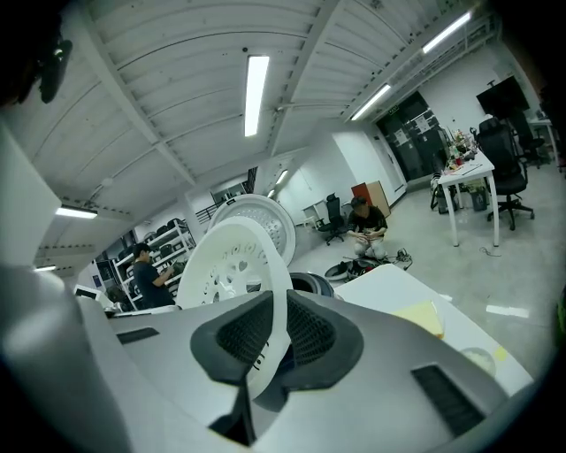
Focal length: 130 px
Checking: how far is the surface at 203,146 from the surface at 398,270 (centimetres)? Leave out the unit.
290.7
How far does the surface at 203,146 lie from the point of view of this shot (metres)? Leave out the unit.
2.009
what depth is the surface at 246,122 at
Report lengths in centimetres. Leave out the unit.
149.5
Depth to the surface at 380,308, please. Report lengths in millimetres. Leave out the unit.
303
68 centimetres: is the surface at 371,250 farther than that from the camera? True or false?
True.
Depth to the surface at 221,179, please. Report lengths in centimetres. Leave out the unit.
293.6
